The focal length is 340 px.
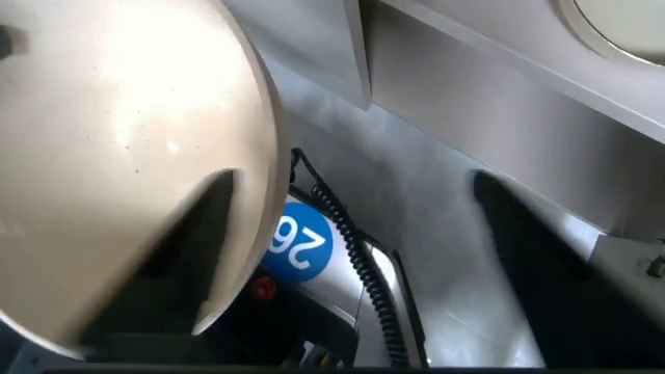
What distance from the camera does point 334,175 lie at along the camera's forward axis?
654 millimetres

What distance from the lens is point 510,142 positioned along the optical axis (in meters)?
0.473

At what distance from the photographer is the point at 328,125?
2.149ft

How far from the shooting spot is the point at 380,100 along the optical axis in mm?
507

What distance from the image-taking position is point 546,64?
0.653ft

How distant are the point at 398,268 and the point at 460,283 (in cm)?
26.8

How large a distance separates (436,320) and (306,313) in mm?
313

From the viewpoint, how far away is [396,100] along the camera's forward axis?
0.502 metres

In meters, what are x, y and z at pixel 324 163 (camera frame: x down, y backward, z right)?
(-0.044, -0.657, -0.013)

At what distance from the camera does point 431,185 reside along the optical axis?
621 mm

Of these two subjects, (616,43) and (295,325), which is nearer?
(616,43)

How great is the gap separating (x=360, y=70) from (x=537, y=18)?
0.187 m

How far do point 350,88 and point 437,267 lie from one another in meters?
0.364

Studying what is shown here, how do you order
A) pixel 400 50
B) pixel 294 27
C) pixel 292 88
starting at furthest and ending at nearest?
pixel 292 88 > pixel 400 50 > pixel 294 27

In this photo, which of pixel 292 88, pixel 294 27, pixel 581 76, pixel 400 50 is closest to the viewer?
pixel 581 76

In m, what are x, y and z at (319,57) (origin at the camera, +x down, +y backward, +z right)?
(-0.151, -0.395, -0.014)

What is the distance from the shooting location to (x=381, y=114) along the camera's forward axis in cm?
63.8

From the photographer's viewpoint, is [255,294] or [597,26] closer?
[597,26]

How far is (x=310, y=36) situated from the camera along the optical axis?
34.3 centimetres

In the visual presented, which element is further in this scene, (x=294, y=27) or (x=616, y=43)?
(x=294, y=27)

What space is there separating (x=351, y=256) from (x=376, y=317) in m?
0.079

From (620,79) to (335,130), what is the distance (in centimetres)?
48.8

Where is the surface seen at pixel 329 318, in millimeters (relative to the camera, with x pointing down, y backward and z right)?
(160, -411, -2)
